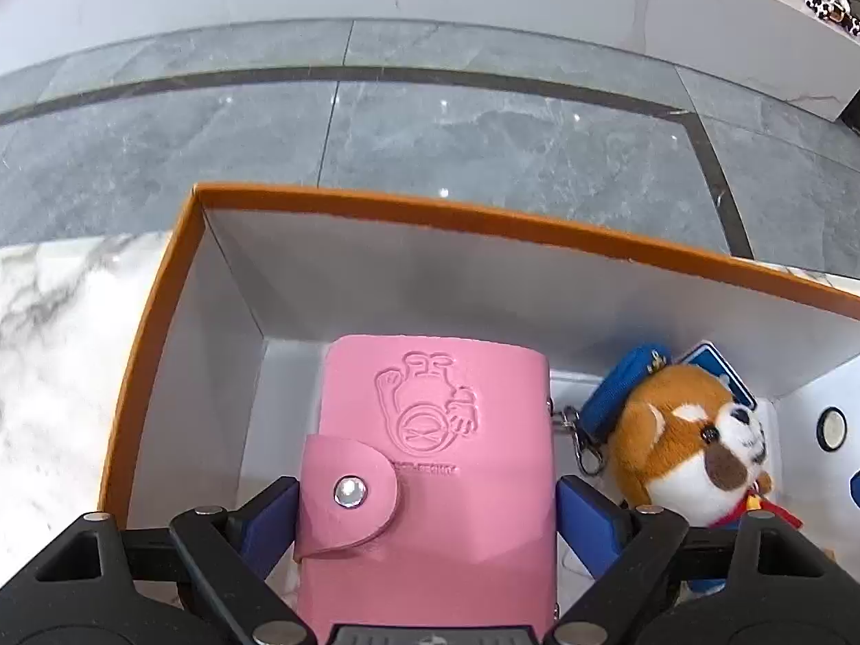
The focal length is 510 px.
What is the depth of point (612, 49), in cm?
101.2
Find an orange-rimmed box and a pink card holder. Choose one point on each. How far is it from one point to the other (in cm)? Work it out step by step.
Orange-rimmed box: pixel (266, 275), depth ≈ 17.9 cm
Pink card holder: pixel (427, 473), depth ≈ 13.1 cm
Difference in the image plane ≈ 8.5 cm
Depth difference = 17.9 - 13.1 = 4.8 cm
Straight-line distance = √(difference in the image plane² + depth difference²) = √(8.5² + 4.8²) = 9.8 cm
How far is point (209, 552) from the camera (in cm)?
8.0
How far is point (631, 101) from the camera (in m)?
0.94
